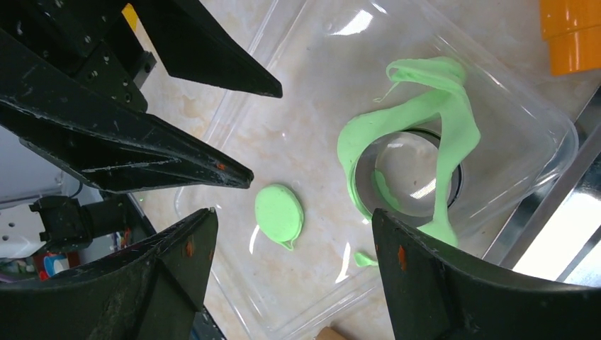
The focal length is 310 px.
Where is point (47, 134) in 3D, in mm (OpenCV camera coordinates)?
(-106, -15, 126)

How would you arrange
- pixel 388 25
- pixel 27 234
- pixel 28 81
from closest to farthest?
1. pixel 28 81
2. pixel 388 25
3. pixel 27 234

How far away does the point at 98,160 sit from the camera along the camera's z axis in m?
0.15

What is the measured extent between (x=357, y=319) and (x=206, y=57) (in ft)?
0.87

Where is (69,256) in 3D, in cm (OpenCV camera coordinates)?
(-60.1, 21.9, 78.8)

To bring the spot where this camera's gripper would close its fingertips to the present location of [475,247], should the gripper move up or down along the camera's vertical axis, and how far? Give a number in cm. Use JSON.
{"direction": "down", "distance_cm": 3.5}

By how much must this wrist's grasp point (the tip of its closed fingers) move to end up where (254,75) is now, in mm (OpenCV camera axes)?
(-23, -76, 26)

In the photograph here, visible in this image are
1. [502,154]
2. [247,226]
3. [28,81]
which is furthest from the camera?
[247,226]

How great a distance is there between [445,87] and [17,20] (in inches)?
8.34

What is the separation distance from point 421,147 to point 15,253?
1.767 feet

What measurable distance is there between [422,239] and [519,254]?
0.496ft

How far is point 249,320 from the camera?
403 millimetres

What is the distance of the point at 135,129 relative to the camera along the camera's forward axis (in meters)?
0.13

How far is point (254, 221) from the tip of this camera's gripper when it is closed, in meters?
0.22

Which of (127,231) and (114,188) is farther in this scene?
(127,231)

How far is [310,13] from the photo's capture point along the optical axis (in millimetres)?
273

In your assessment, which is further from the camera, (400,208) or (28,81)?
(400,208)

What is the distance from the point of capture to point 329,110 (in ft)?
0.91

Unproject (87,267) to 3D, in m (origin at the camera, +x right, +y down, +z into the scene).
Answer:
(-0.056, 0.025, 0.079)

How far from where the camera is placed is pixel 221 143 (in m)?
0.38

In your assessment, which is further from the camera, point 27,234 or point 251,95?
point 27,234

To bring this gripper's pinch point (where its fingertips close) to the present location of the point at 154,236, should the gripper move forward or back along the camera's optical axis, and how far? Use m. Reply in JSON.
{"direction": "back", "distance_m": 0.047}

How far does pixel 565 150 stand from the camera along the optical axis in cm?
18.2

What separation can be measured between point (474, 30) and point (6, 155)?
89.4 centimetres

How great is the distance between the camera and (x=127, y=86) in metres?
0.17

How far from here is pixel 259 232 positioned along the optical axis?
1.186 feet

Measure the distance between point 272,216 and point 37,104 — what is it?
24.6 cm
